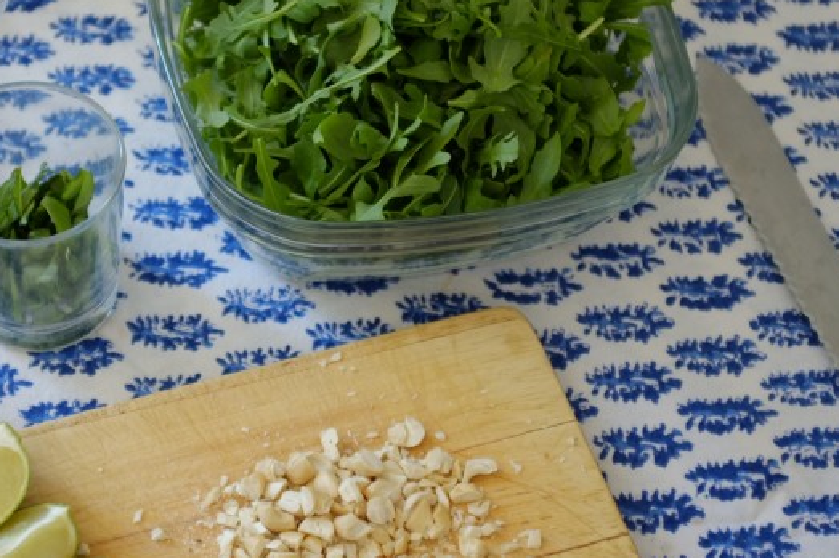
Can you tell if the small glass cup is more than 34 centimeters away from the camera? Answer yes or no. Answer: yes
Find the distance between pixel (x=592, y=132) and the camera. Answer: 69.0 centimeters
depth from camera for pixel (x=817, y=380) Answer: 71.0 centimeters
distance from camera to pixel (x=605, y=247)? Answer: 73.9 centimeters
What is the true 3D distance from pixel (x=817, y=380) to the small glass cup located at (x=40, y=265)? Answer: 28.7 centimeters
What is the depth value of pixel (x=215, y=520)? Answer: 66.0 centimeters
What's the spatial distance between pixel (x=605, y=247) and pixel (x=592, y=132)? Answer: 6.5 centimeters
